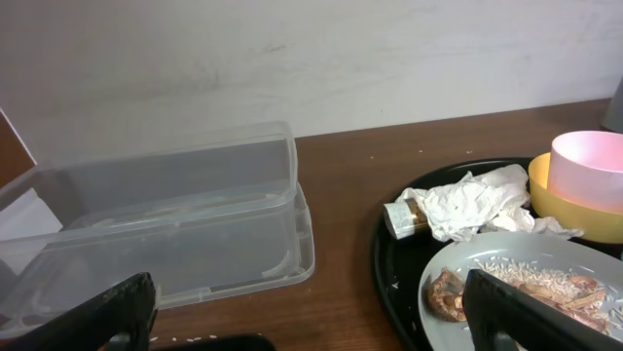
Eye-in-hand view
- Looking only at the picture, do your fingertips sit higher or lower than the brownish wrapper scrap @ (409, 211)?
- lower
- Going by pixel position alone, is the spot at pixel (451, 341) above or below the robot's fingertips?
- below
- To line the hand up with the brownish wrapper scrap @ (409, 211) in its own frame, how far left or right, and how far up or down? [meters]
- right: 0.102 m; down: 0.106 m
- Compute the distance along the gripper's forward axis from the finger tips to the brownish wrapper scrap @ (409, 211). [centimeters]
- 21.2 cm
